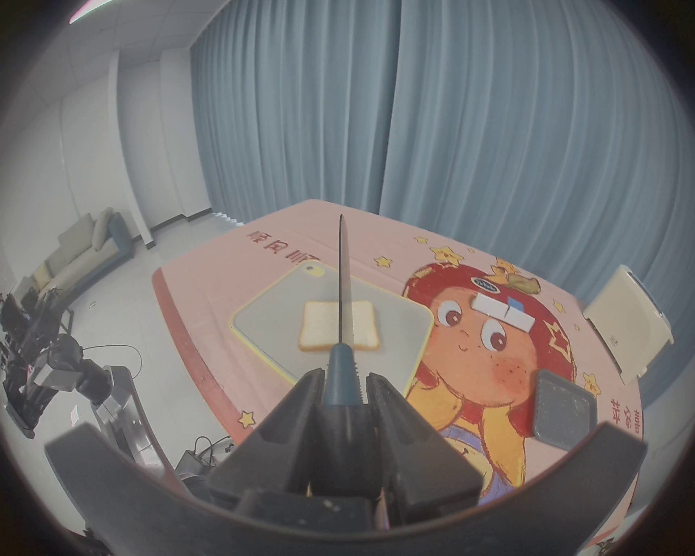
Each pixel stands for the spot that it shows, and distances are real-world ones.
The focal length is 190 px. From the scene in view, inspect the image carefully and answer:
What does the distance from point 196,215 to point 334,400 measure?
142.55 inches

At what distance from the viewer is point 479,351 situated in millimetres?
225

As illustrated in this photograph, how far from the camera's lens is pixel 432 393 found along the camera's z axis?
18.6 cm

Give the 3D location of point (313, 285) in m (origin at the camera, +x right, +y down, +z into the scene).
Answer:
(-0.056, 0.013, 0.317)

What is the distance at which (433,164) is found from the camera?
2.509 feet

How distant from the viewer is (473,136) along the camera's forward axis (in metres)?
0.606

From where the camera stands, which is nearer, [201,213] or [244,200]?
[244,200]

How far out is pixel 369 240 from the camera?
449mm

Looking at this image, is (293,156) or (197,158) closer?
(293,156)

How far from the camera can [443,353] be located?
0.226m

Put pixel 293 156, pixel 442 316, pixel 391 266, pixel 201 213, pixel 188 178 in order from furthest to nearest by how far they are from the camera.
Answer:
pixel 201 213 > pixel 188 178 > pixel 293 156 > pixel 391 266 > pixel 442 316

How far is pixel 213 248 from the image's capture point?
41.0 centimetres

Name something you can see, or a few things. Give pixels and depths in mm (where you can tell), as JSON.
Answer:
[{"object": "blade", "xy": [344, 279]}, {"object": "bread", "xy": [318, 327], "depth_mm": 237}, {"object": "toaster", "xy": [628, 323]}, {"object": "dark square plate", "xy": [564, 408]}]

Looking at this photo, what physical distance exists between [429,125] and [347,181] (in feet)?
1.856

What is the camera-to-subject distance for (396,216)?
1.029 m

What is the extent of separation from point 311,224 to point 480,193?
0.791 m

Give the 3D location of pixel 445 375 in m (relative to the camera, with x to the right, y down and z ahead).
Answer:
(0.123, 0.123, 0.202)

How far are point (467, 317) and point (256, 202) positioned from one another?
6.782 ft
